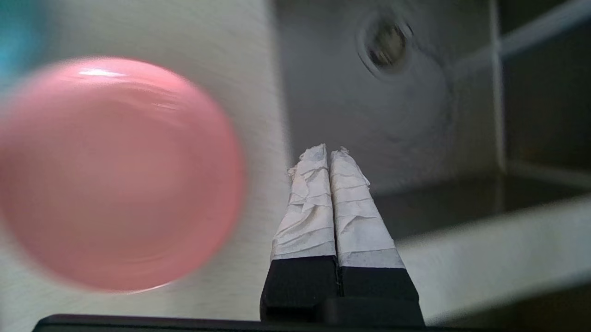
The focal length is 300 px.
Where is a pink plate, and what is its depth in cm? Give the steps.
Location: (122, 164)
Edges: (122, 59), (122, 291)
Span in pixels = 291 − 59 = 232 px
Real span ≈ 19.3 cm
Distance from the camera = focal length × real span / span in pixels = 300 × 19.3 / 232 = 25.0 cm
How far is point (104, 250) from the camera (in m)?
0.263
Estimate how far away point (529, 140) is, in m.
0.559
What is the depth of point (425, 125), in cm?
59.0
